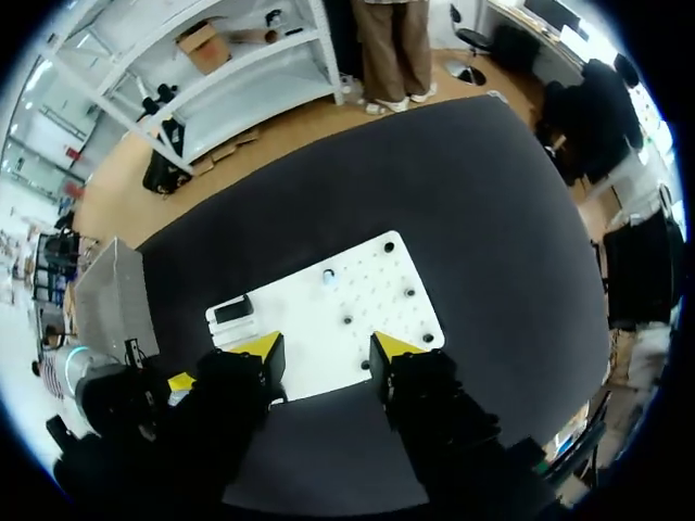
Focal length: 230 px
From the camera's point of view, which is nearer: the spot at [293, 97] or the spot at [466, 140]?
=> The spot at [466, 140].
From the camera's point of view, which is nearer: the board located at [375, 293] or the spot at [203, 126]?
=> The board located at [375, 293].
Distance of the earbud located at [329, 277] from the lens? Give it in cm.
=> About 27.6 centimeters.
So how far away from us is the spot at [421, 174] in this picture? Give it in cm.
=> About 30.3 centimeters.
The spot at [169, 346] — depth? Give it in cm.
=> About 30.2 centimeters.
